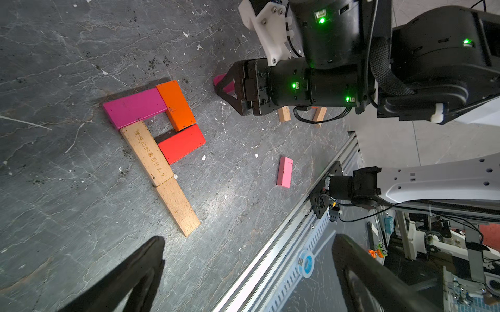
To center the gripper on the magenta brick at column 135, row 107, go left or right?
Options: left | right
left
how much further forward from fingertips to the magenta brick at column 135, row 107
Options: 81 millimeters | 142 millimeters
142 millimeters
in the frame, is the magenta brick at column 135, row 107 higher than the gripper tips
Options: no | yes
yes
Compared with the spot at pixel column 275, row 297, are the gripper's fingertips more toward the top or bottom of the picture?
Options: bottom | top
top
